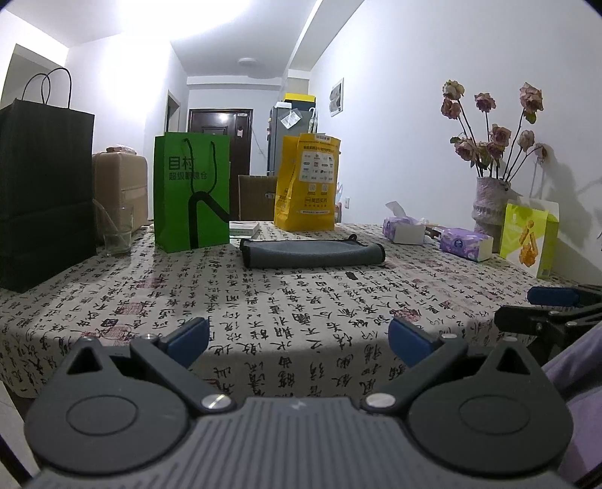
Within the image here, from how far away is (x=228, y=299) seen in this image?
38.8 cm

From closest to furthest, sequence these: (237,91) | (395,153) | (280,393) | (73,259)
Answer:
(280,393), (73,259), (395,153), (237,91)

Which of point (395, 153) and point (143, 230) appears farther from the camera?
point (395, 153)

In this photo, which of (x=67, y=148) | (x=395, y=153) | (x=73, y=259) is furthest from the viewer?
(x=395, y=153)

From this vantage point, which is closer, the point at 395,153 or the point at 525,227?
the point at 525,227

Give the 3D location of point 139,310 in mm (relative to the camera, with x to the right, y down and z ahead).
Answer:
(-211, 79, 324)

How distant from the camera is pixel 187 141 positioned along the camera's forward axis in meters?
0.550

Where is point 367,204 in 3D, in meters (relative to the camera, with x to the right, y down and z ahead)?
(0.497, -0.334, 1.980)

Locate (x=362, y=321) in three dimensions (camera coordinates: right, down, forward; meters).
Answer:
(0.080, 0.090, 0.342)

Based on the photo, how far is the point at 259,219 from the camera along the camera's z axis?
1590mm

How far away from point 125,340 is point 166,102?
393.9cm

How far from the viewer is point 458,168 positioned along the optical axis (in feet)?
3.411

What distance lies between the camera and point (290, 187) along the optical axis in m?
0.874

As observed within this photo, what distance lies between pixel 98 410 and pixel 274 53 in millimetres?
4271

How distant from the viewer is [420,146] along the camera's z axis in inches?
51.12

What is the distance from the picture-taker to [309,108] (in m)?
3.262

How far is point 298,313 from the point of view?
1.177ft

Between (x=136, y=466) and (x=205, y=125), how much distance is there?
5.291 m

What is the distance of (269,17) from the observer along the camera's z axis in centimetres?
230.2

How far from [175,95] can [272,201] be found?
3314 mm

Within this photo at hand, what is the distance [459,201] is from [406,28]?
45.11 inches

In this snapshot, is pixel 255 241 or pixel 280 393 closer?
pixel 280 393

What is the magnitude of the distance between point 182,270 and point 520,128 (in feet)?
3.560
